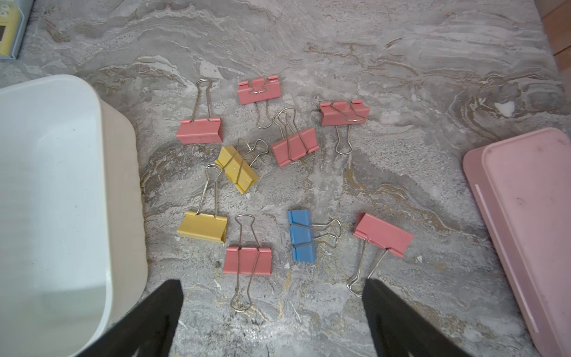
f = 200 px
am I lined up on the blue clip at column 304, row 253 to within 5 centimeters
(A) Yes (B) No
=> (B)
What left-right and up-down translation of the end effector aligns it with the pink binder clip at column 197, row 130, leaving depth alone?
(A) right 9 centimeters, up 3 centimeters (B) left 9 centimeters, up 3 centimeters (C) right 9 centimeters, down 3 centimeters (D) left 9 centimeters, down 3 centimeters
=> (B)
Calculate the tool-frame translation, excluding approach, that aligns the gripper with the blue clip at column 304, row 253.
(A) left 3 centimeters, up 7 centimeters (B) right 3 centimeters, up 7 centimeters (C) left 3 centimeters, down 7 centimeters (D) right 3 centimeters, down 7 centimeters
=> (D)
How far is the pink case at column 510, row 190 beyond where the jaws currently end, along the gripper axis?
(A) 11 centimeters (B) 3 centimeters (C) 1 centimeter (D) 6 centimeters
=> (A)
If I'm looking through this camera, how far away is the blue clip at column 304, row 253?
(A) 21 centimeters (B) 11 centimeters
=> (A)
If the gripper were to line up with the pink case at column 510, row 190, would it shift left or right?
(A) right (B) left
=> (A)
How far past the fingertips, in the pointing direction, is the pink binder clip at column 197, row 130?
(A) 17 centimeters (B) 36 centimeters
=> (A)
